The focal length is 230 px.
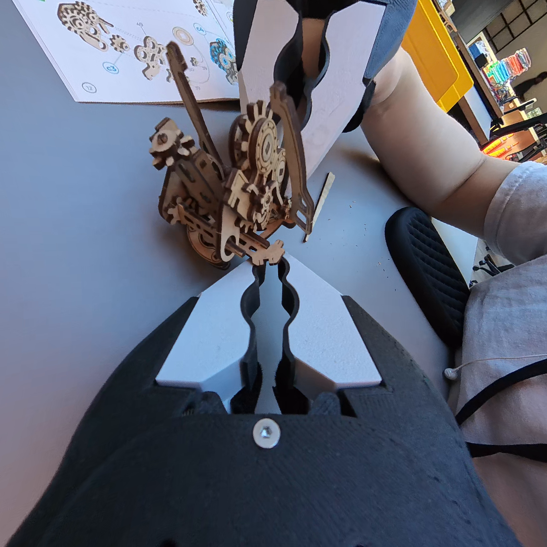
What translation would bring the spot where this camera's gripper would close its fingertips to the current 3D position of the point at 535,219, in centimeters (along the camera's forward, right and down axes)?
(11.7, 30.8, -4.9)

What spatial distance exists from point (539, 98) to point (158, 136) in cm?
733.5

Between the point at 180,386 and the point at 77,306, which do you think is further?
the point at 77,306

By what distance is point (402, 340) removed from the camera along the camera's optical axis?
0.776 feet

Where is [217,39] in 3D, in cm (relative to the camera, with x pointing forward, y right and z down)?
(19.8, -4.9, -20.2)

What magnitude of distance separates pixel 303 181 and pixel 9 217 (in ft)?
0.411

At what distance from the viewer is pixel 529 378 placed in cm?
20.2

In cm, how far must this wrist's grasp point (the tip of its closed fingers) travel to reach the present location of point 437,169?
28.2

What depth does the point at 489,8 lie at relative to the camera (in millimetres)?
4476

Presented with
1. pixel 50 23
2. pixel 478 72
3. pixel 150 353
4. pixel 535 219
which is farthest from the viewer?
pixel 478 72

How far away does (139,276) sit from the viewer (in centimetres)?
11.8

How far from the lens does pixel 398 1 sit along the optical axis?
0.112m

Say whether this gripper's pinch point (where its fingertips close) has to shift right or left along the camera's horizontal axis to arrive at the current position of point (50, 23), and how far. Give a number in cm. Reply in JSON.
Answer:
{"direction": "left", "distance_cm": 12.4}

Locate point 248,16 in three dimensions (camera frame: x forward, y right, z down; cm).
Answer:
(12.2, -1.3, -13.6)

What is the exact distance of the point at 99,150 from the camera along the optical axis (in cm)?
12.4

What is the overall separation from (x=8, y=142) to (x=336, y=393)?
0.170m

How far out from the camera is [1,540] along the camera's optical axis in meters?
0.073

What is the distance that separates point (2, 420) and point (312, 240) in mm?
195

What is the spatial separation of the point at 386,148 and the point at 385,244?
12.1 centimetres

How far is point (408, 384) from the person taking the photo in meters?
0.063

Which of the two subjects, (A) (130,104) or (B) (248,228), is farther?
(A) (130,104)

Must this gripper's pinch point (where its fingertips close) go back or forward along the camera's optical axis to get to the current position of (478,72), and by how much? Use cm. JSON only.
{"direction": "forward", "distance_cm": 168.2}

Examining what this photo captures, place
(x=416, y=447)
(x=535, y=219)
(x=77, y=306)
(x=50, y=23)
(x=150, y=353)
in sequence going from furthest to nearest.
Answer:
(x=535, y=219), (x=50, y=23), (x=77, y=306), (x=150, y=353), (x=416, y=447)

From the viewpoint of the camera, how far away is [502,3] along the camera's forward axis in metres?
4.356

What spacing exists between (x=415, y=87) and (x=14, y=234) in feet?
1.102

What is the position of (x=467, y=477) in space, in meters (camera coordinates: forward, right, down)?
(0.047, 0.039, 0.042)

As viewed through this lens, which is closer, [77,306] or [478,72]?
[77,306]
